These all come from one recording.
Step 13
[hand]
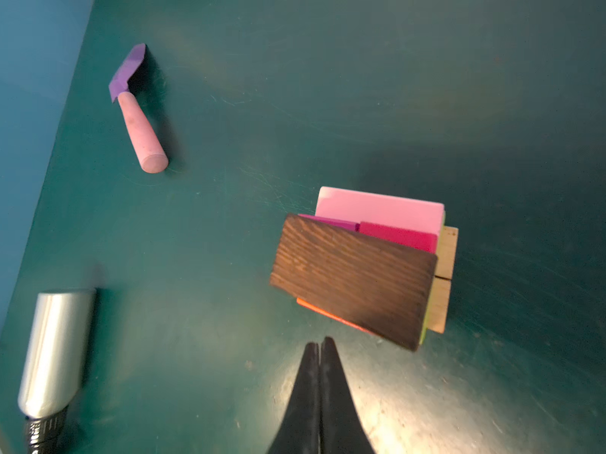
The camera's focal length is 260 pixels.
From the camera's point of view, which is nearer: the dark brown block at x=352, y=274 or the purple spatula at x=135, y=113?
the dark brown block
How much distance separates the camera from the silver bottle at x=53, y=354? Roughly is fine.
277 mm
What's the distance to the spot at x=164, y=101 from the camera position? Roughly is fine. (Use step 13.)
300 mm
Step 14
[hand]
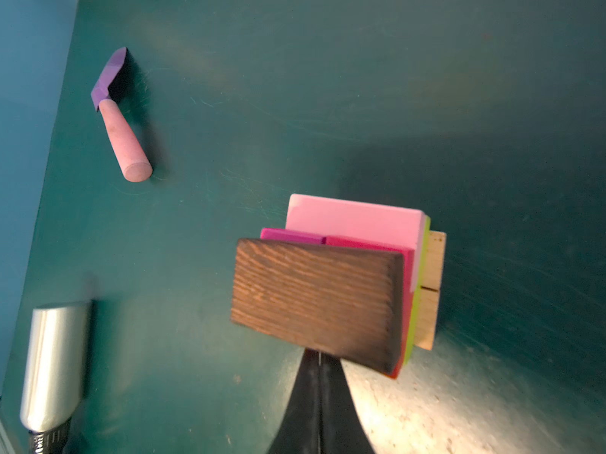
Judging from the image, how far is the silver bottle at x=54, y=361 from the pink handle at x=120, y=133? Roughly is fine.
228 mm
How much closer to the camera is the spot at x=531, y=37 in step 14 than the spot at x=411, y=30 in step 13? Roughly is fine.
53 mm
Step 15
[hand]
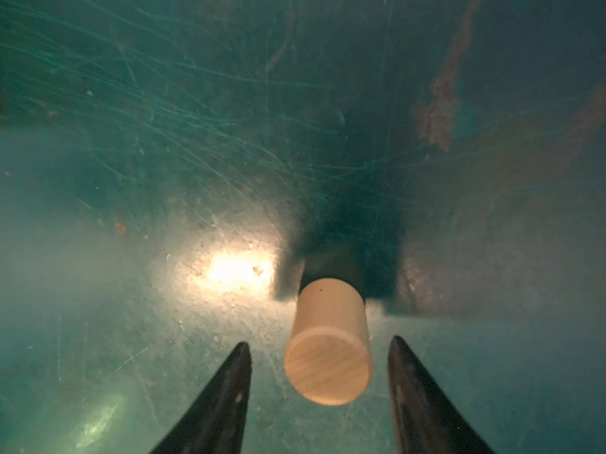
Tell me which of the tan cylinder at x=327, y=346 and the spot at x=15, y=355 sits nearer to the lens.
the tan cylinder at x=327, y=346
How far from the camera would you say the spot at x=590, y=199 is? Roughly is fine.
83 mm
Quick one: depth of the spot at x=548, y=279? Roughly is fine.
94 mm
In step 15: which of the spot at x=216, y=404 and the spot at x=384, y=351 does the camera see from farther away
the spot at x=384, y=351
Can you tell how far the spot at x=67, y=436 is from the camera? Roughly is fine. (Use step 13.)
311 mm
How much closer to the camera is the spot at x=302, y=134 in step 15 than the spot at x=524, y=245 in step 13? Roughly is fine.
35 mm
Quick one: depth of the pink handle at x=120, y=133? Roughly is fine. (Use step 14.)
266 mm
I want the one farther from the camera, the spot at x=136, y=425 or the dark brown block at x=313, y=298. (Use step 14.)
the spot at x=136, y=425
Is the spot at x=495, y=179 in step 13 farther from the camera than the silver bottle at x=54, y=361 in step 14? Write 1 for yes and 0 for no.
0
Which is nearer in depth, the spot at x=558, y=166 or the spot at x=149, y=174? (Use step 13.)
the spot at x=558, y=166
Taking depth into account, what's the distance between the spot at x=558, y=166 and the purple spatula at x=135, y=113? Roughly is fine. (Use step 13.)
359 mm
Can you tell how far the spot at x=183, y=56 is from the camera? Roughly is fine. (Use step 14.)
261 mm
